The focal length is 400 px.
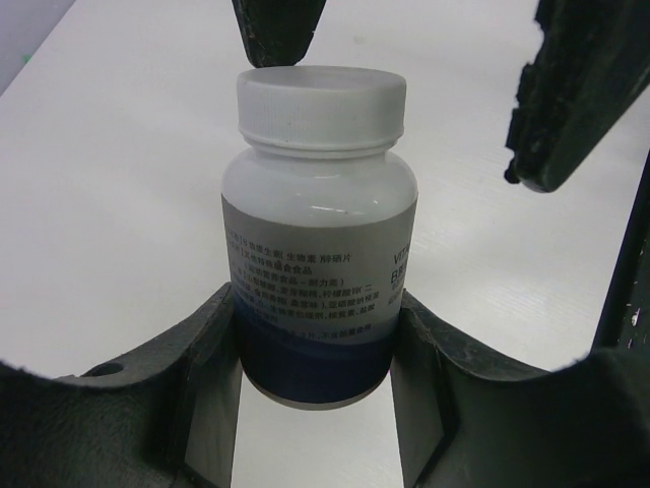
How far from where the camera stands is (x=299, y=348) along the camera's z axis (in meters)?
0.10

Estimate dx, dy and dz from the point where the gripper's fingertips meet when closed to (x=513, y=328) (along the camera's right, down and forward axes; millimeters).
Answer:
(173, 56, 209)

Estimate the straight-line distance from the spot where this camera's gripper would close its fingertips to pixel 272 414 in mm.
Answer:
245

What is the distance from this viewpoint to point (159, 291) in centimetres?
39.2

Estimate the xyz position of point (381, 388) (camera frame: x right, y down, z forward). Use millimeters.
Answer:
(49, 126, 351)

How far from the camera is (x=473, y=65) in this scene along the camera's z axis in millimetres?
441

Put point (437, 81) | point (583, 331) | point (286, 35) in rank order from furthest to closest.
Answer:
point (437, 81)
point (583, 331)
point (286, 35)

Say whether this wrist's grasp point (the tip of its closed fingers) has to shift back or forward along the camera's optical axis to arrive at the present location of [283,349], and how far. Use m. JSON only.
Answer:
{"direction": "back", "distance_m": 0.048}

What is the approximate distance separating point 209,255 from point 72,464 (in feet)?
1.18

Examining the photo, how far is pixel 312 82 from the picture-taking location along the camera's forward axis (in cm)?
8.3

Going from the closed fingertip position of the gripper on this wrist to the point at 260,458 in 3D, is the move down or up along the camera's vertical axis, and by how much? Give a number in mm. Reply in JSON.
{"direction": "down", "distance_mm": 165}

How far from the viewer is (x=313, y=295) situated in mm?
91

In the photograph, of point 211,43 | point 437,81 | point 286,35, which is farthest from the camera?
point 211,43

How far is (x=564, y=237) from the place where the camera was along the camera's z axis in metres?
0.38

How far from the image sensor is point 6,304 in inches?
15.73

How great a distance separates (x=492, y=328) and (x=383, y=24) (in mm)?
361

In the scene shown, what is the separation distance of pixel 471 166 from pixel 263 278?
1.195 feet

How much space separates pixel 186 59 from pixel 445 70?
0.991 feet

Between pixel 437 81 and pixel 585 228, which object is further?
pixel 437 81

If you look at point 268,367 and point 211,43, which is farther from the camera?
point 211,43

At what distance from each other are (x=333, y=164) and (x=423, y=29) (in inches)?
17.99

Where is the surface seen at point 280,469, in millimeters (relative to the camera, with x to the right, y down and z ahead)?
(-39, 191, 338)

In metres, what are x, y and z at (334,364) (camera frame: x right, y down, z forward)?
(0.002, 0.030, 0.103)

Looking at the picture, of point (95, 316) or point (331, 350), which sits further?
point (95, 316)

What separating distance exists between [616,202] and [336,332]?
0.41 meters

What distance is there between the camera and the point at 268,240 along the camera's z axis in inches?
3.43

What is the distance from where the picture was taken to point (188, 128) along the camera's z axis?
0.44m
